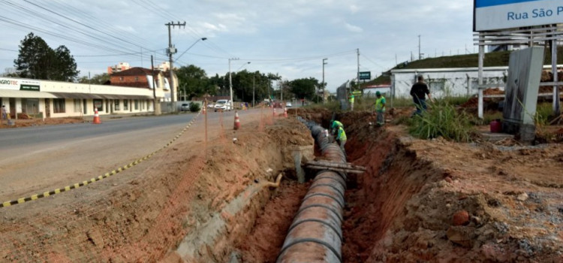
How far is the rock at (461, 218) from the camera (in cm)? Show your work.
Endpoints: (451, 217), (469, 217)
Physical size ≈ 17.7 cm
Apparent size = 469 - 451 = 18 px
Focal length ≈ 390 px
Distance = focal length * physical size / apparent size = 390 * 17.7 / 18 = 383.5 cm
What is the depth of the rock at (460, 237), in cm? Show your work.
Endpoints: (446, 235), (474, 235)
Physical size ≈ 25.8 cm
Apparent size = 474 - 446 = 28 px
Distance = focal length * physical size / apparent size = 390 * 25.8 / 28 = 359.4 cm
